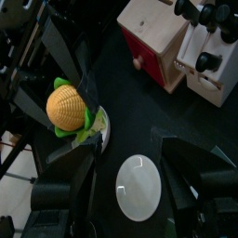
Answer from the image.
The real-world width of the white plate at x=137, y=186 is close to 9.8 centimeters.
